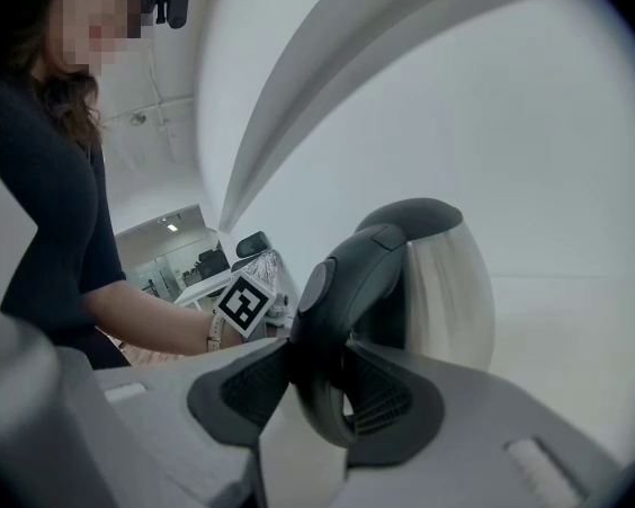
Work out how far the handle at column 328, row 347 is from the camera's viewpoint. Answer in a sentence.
From the lens, the handle at column 328, row 347 is about 8.1 cm away.
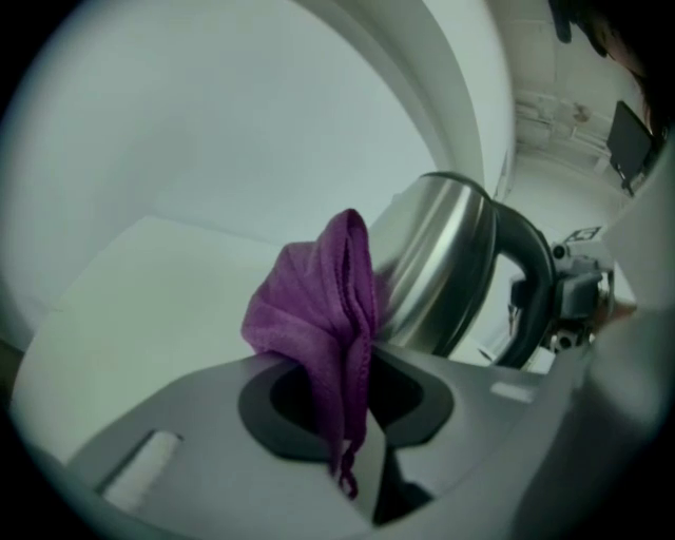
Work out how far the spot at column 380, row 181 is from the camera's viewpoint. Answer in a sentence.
From the lens, the spot at column 380, row 181 is about 47.2 cm away.
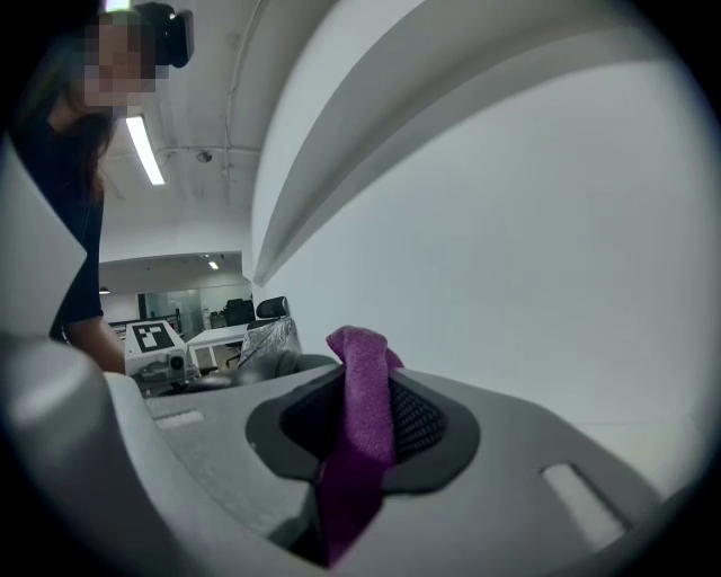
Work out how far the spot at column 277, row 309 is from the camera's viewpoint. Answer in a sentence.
From the lens, the spot at column 277, row 309 is about 124.7 cm away.
